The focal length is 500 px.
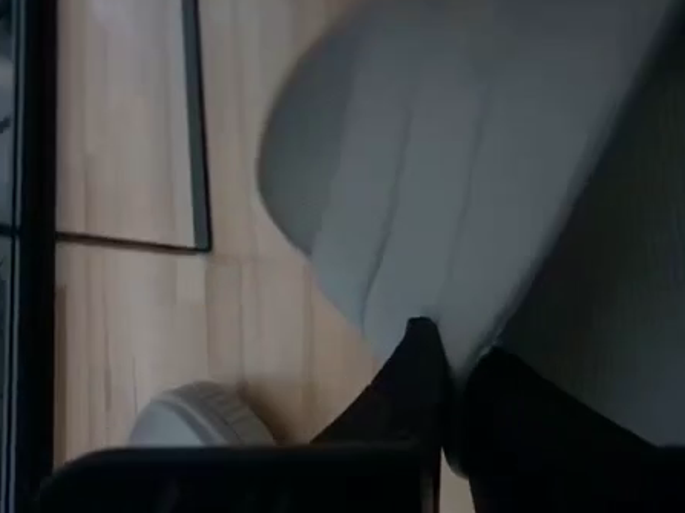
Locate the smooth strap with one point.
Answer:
[411,277]

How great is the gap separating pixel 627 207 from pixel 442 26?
0.269 feet

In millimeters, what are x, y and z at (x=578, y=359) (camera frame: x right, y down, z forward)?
(63, 28, 126)

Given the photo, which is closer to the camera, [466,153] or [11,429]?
[466,153]

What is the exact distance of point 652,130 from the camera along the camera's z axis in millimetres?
117

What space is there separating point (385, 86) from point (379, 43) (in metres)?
0.02

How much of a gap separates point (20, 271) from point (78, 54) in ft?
0.47

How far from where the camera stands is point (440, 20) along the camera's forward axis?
0.16 metres

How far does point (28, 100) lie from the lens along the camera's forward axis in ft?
1.18

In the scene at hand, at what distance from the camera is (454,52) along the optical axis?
0.503 feet

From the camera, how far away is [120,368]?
274 mm

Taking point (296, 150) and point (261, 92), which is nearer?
point (296, 150)

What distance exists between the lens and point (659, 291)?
116 mm

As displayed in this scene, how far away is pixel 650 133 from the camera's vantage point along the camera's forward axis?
11.7 cm

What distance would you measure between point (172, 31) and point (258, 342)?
16.8 cm

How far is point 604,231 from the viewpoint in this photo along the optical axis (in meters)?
0.12

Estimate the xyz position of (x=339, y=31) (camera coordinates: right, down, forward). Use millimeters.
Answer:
(-1, -82, 184)

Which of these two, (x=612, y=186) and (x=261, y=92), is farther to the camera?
(x=261, y=92)
